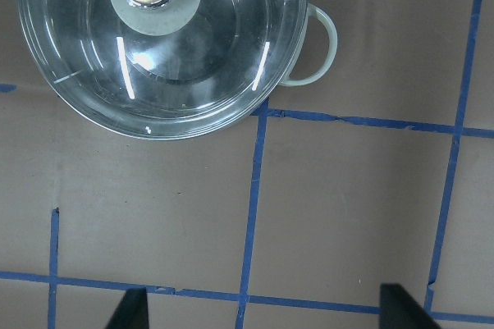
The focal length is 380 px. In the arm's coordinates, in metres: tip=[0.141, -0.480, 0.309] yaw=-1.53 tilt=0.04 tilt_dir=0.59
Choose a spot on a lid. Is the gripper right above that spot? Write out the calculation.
Lid: pixel (162, 49)
Going straight down, the gripper lands at: (248, 188)
Offset right in the picture: about -0.092 m
Offset up in the picture: about 0.163 m
Picture right, in the arm's axes = (cos(yaw), sin(yaw)) = (cos(-1.53), sin(-1.53)) = (0.041, -0.999)
Picture up, in the arm's axes = (-sin(yaw), cos(yaw)) = (0.999, 0.041)
Move = offset right * picture right + offset up * picture up = -0.092 * (0.041, -0.999) + 0.163 * (0.999, 0.041) = (0.159, 0.099) m
Target = tip + move = (0.141, -0.480) + (0.159, 0.099) = (0.300, -0.381) m
Distance to move = sqrt(0.159^2 + 0.099^2) = 0.187 m
Lined up (within 0.02 m)? 0.187 >= 0.02, so no
